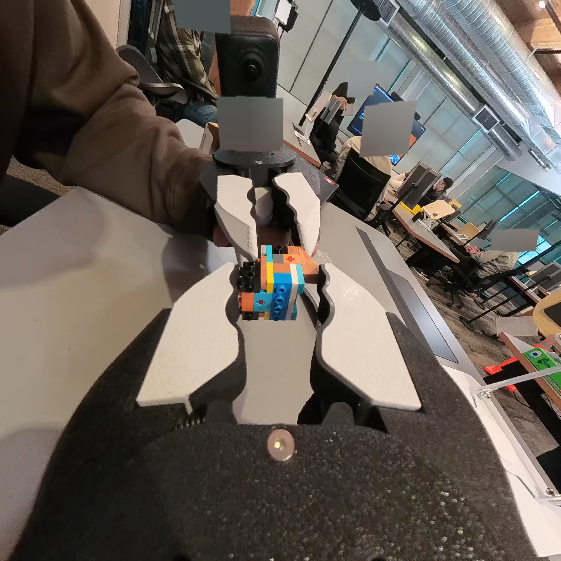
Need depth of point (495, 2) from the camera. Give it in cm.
316.1
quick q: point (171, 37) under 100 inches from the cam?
yes
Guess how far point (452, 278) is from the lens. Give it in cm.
376.4
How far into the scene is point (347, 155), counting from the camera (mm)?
2018
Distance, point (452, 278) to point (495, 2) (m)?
3.746
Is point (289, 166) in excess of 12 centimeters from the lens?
yes
